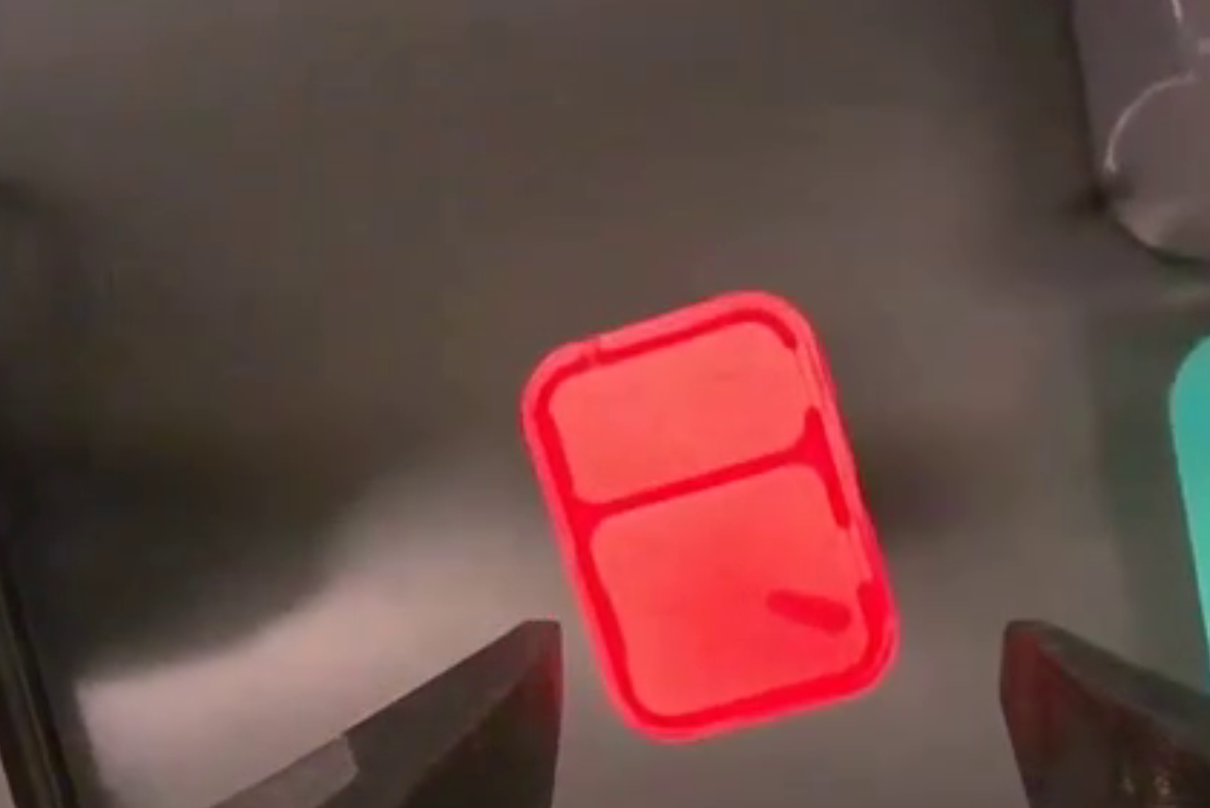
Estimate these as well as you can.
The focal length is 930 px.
The span of the red box near <708, 516> from edge to edge is 1.9 inches.
The scene depth at the red box near <708, 516> is 5.7 inches.
